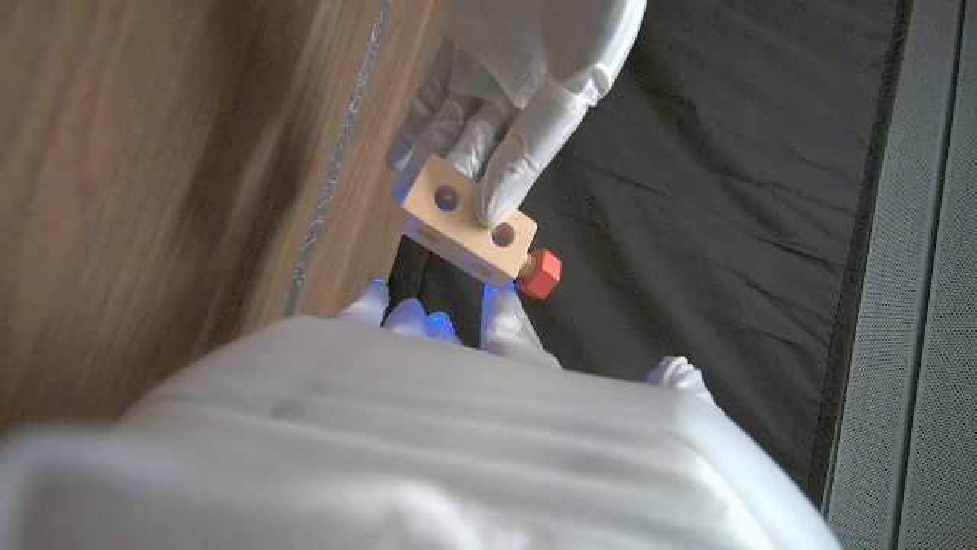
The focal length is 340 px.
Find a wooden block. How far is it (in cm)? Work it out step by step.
Position in the image: (486, 251)
Endpoints: (411, 189), (524, 258)
Apparent size = sqrt((524 - 411)**2 + (258 - 189)**2) = 132 px
True size ~ 5.7 cm
Depth = focal length * true size / apparent size = 340 * 5.7 / 132 = 14.7 cm
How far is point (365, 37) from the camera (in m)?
0.31
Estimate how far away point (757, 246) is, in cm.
62.1
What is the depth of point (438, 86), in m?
0.19
